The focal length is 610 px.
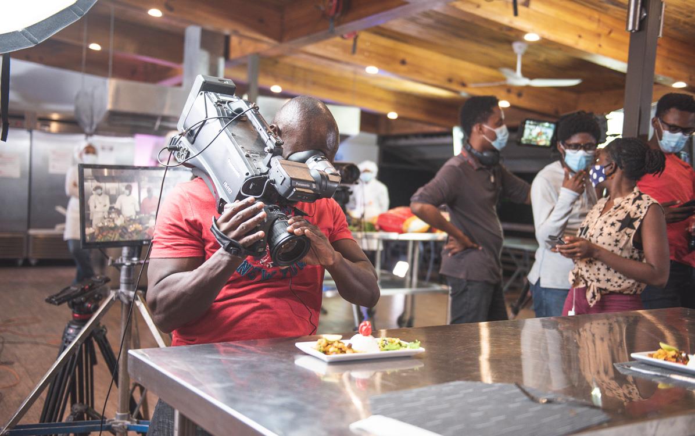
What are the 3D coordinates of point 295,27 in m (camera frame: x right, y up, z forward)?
(-0.43, 1.58, 5.06)

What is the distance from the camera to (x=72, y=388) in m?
2.25

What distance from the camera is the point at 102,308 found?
201 centimetres

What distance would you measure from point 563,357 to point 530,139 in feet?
8.66

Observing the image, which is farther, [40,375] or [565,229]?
[40,375]

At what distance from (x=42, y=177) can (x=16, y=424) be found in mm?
7312

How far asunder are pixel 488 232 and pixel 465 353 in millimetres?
1683

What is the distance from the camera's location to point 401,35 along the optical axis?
596cm

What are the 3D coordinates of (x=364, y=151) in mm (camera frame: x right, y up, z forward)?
(326, 1265, 11625)

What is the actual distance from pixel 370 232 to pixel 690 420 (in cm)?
356

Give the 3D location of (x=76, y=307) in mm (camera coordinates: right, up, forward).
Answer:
(-978, -324, 2205)

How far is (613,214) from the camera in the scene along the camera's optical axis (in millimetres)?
2238

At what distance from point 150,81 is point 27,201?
2.40 meters

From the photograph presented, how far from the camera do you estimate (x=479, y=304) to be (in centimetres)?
284

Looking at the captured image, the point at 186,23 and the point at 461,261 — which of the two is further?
the point at 186,23

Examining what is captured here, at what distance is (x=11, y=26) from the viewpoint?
1340 mm

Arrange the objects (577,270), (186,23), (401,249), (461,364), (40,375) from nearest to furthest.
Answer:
(461,364) → (577,270) → (40,375) → (186,23) → (401,249)

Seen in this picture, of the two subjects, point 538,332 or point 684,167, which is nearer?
point 538,332

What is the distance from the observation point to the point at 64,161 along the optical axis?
8.49m

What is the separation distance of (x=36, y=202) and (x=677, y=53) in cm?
804

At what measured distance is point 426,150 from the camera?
447 inches

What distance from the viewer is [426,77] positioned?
6.50 metres

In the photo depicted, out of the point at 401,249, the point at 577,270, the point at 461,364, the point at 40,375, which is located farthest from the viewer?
the point at 401,249
